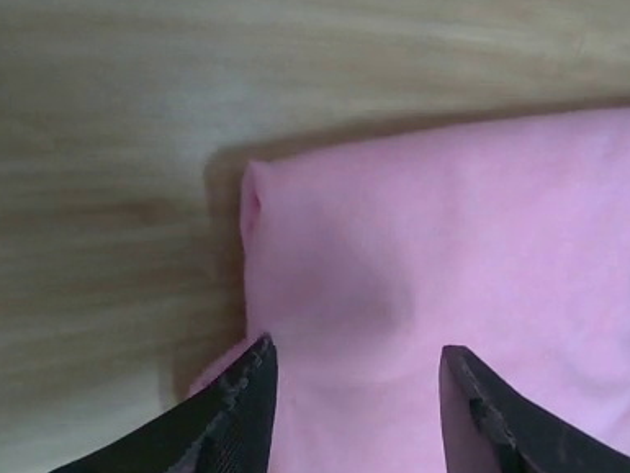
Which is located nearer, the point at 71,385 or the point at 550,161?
the point at 71,385

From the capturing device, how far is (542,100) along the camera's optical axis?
0.185 metres

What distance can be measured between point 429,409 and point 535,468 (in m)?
0.115

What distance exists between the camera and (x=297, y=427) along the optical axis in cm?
15.9

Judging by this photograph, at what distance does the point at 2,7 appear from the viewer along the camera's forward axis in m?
0.111

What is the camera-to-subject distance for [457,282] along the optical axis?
0.172m

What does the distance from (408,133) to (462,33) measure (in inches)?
1.12

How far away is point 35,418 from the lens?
0.449 feet

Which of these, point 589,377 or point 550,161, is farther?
point 589,377

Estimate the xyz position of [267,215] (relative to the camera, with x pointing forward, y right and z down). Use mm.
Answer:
(138, -10, -4)

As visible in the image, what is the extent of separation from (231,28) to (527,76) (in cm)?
9.0

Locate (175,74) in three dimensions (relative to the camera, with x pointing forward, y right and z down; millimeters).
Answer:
(129, -27, -31)

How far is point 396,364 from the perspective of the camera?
169 mm

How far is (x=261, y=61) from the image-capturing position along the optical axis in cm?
13.7

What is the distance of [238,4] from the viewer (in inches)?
5.14

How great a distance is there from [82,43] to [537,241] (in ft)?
0.432
